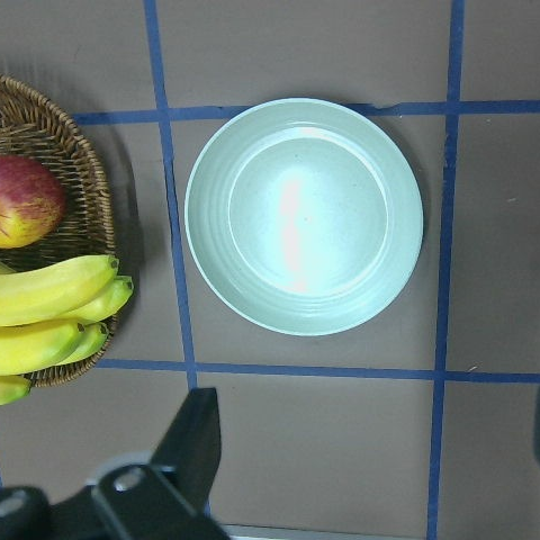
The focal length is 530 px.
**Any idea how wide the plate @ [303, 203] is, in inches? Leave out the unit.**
7.7

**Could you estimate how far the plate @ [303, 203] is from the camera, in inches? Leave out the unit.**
17.5

